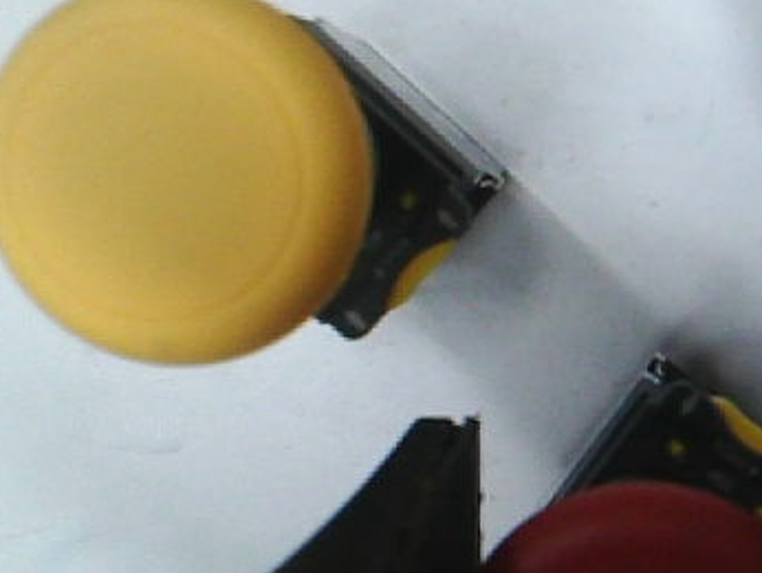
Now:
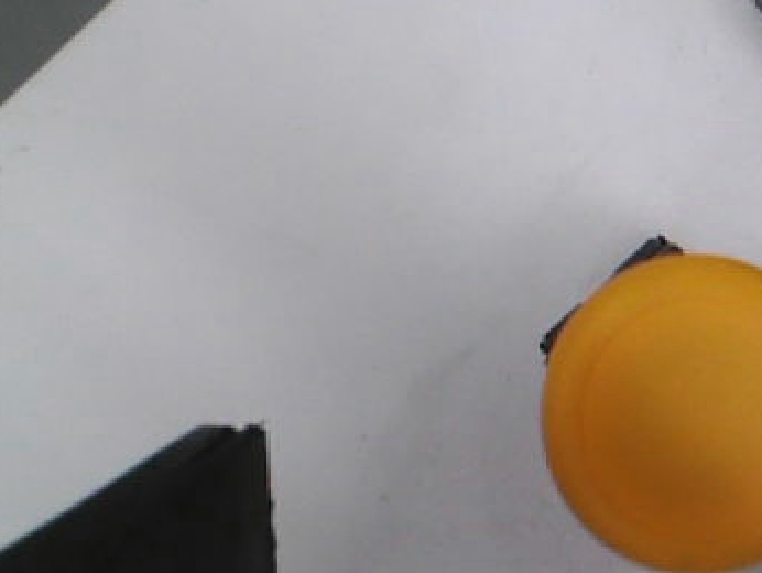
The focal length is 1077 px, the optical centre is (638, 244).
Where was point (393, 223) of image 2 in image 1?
hidden
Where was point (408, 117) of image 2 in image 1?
out of view
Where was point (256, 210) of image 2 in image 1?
out of view
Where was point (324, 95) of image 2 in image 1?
out of view
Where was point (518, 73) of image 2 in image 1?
out of view
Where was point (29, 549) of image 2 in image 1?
on the gripper
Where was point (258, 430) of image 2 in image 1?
on the gripper
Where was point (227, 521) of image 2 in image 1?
on the gripper
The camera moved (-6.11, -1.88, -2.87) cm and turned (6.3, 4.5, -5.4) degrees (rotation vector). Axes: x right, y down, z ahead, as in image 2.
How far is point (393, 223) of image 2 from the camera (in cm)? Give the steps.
Match in image 1: hidden, so can't triangulate
Depth: about 20.5 cm
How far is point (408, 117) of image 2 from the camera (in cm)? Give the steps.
Match in image 1: out of view, so can't triangulate
Depth: about 20.6 cm
